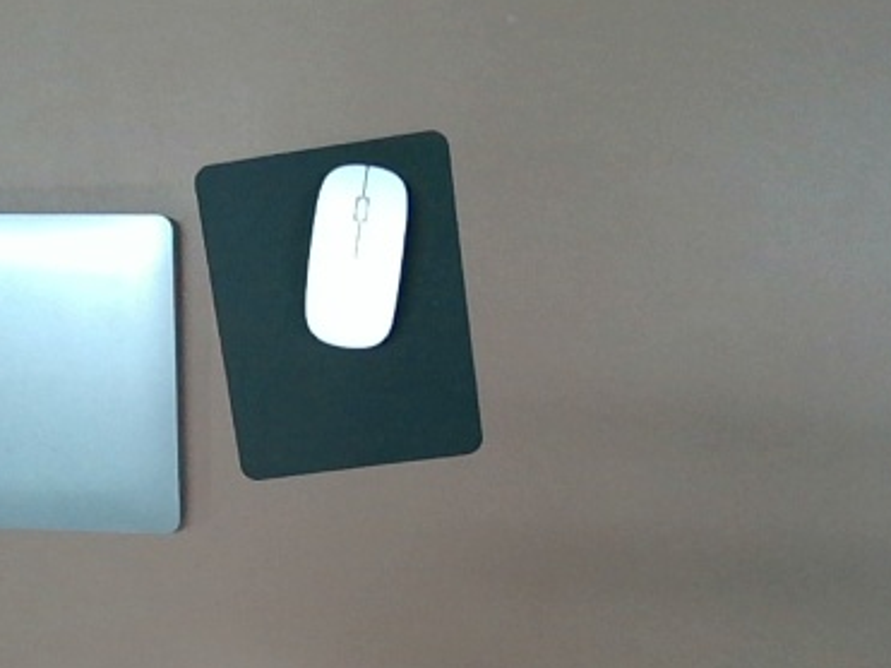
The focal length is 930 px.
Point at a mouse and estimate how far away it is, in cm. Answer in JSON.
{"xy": [363, 200], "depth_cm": 57.6}
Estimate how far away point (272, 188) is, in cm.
59.5
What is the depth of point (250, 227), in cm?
60.0
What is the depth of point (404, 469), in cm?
62.6
